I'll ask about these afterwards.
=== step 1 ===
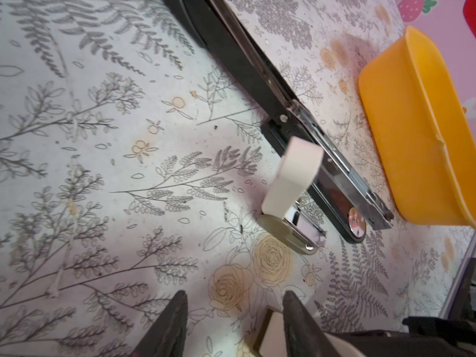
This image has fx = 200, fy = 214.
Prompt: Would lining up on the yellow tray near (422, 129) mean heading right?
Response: Yes

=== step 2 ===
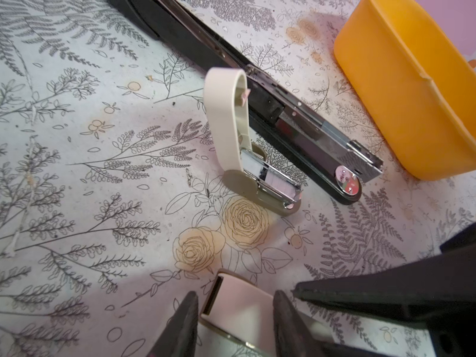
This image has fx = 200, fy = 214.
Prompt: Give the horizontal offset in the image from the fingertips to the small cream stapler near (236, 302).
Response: Right by 0.1 cm

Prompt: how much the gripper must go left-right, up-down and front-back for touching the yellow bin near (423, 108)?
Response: Right by 19.5 cm, up by 6.3 cm and forward by 15.4 cm

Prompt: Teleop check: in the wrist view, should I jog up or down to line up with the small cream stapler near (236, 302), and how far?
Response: Down by 0.2 cm

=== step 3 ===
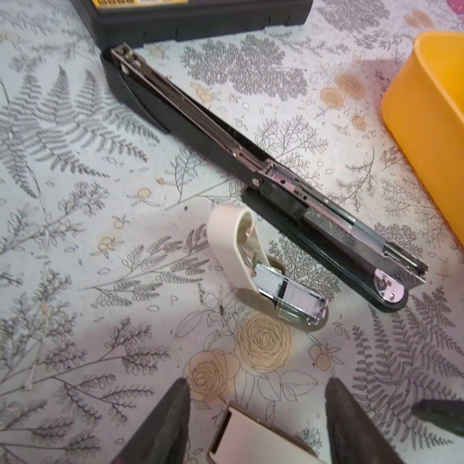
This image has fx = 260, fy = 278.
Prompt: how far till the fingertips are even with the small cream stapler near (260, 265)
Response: 8.2 cm

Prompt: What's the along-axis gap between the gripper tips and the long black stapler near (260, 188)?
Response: 13.0 cm

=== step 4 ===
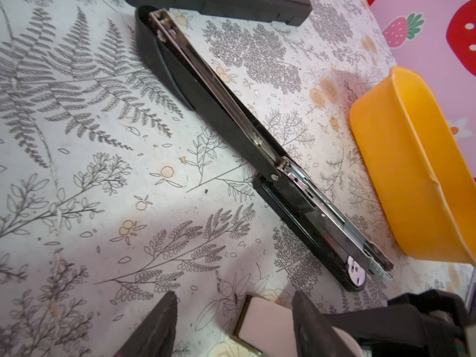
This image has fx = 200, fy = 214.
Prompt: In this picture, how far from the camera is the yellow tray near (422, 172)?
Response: 21.9 cm

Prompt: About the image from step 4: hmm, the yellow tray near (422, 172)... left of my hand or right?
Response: Right

